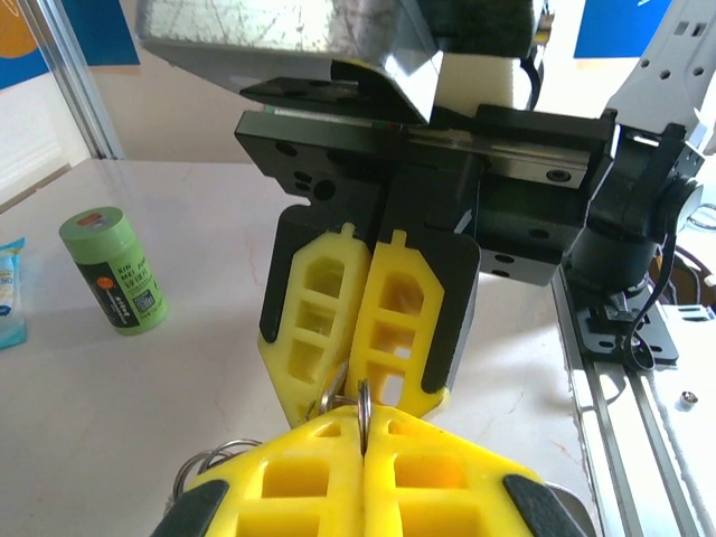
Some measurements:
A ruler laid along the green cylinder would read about 114 millimeters.
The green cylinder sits 340 millimeters from the camera.
